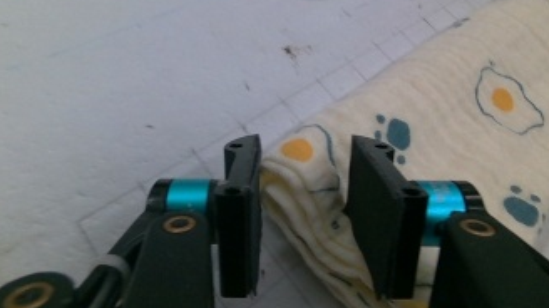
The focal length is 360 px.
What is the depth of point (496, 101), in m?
0.136
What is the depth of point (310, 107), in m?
0.141
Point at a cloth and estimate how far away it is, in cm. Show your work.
Pixel: (489, 107)
Opposite edges: (413, 53), (543, 222)
Apparent size = √((543 − 413)² + (222 − 53)²) = 213 px
Physical size ≈ 7.5 cm
Distance = focal length × physical size / apparent size = 360 × 7.5 / 213 = 12.7 cm
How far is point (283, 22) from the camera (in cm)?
15.9
